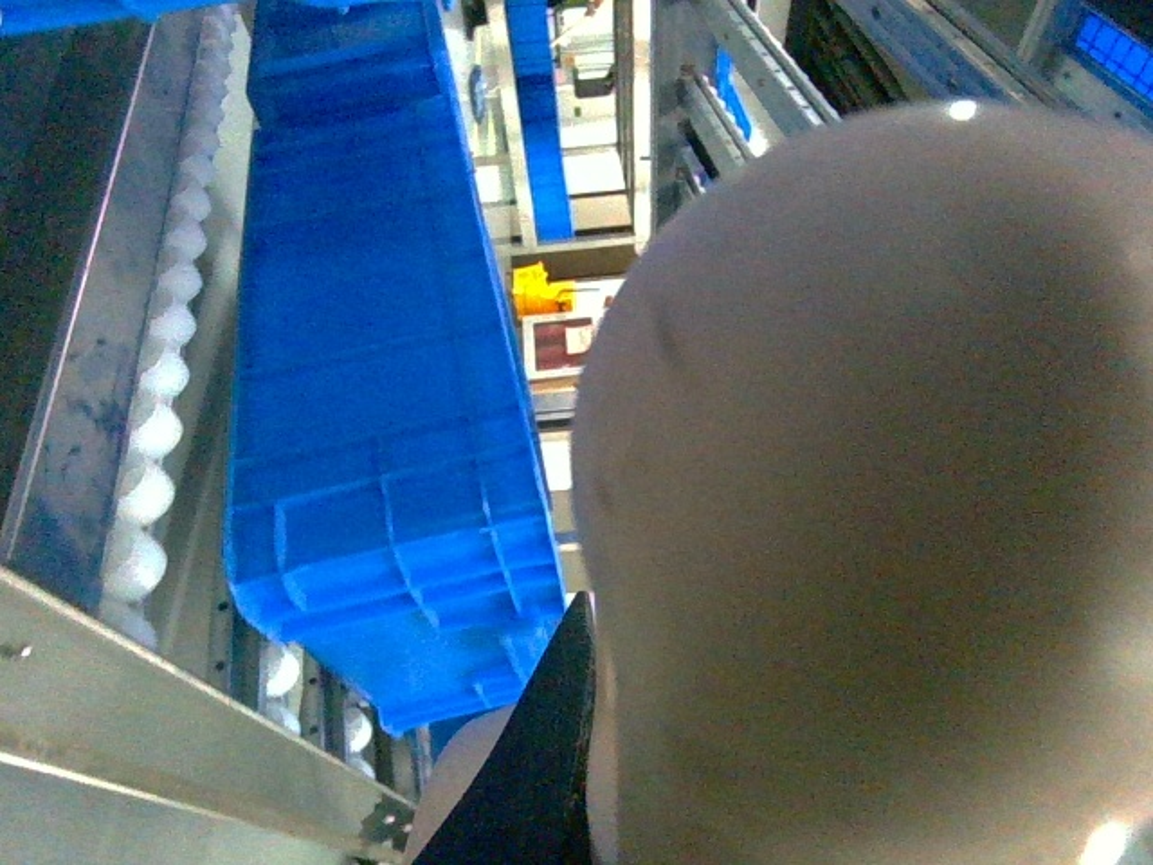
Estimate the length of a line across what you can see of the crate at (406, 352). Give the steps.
Actual size ≈ 15.3 cm
Edge pixels: (234, 384), (511, 334)
Apparent size = sqrt((511 - 234)^2 + (384 - 334)^2) = 281 px
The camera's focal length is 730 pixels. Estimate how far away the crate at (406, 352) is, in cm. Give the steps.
Depth = focal length * actual size / apparent size = 730 * 15.3 / 281 = 39.7 cm
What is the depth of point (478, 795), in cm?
7.0
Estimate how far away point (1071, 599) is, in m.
0.049
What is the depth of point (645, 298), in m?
0.062
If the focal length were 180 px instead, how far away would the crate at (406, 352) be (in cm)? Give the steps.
Depth = focal length * actual size / apparent size = 180 * 15.3 / 281 = 9.8 cm
